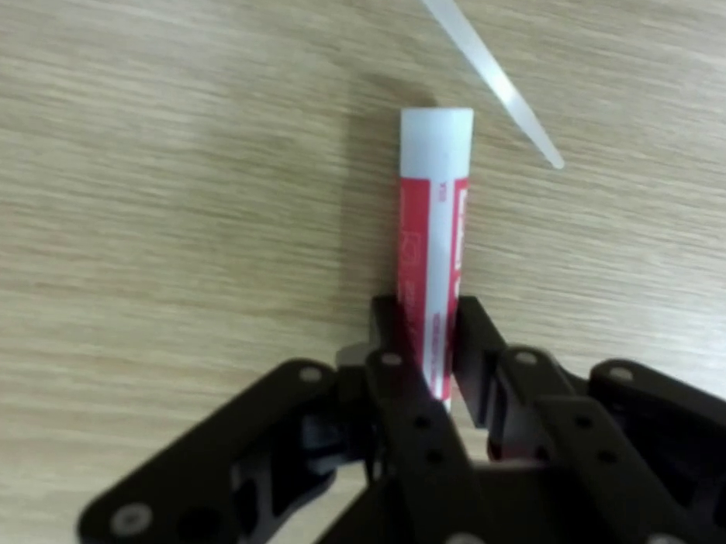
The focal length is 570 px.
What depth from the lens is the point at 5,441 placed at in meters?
0.164

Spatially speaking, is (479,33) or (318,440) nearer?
(318,440)

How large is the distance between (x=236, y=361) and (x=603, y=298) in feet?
0.379

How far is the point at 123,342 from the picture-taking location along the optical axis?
16.2 centimetres

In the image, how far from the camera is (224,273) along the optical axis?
0.530 feet

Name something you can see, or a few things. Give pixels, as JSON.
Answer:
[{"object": "pale thin tie", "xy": [494, 76]}]

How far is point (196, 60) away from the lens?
0.478 feet

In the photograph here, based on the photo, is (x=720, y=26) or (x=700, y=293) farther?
(x=700, y=293)

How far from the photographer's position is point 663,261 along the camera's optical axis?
7.27 inches

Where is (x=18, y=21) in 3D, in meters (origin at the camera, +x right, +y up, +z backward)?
(-0.086, 0.063, -0.136)

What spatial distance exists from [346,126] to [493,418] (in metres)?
0.085

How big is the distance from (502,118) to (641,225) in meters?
0.056

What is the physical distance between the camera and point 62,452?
0.168 m

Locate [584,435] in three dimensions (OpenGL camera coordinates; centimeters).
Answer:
(3.7, -2.7, -9.8)

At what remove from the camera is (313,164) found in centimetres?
15.8

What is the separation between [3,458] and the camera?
0.541 ft

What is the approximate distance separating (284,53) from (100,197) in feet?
0.207
